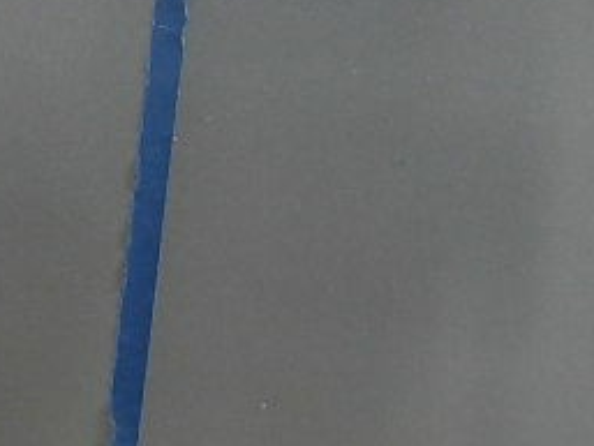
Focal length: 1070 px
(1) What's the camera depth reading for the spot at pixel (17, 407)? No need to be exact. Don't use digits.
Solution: Three hundred nine millimetres
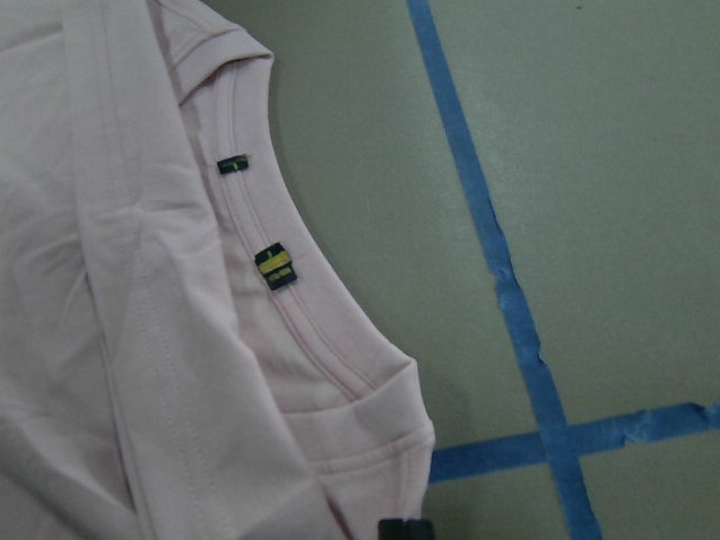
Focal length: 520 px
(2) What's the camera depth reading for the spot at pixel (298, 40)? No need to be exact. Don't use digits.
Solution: Two hundred forty-four millimetres
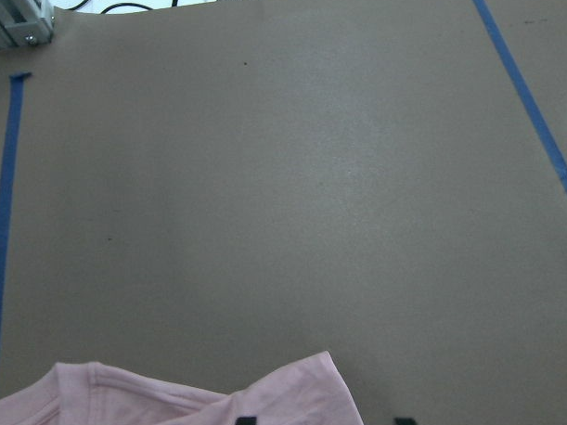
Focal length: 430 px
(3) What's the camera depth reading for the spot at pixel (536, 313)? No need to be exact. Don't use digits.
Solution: Two hundred sixty-eight millimetres
